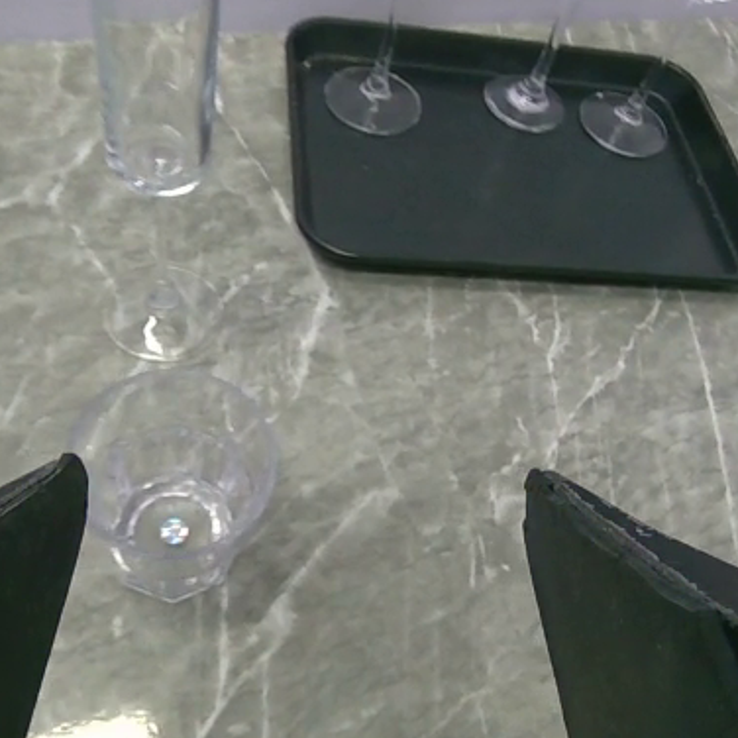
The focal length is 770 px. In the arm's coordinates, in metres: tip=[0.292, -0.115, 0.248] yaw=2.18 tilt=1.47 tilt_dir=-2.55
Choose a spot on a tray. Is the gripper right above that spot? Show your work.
Tray: at (464, 195)
Where the gripper would land: (228, 715)
Gap right in the image ≈ 0.136 m
Gap up in the image ≈ 0.348 m
Image right, in the arm's axes = (cos(yaw), sin(yaw)) = (cos(2.18), sin(2.18)) = (-0.572, 0.820)
Image up, in the arm's axes = (-sin(yaw), cos(yaw)) = (-0.820, -0.572)
Move = gap right × image right + gap up × image up = 0.136 × (-0.572, 0.820) + 0.348 × (-0.820, -0.572) = (-0.363, -0.088) m
Goal = tip + move = (0.292, -0.115) + (-0.363, -0.088) = (-0.071, -0.203) m
Length of the move = √((-0.363)² + (-0.088)²) = 0.374 m
Lined up (within 0.02 m)? 0.374 ≥ 0.02, so no
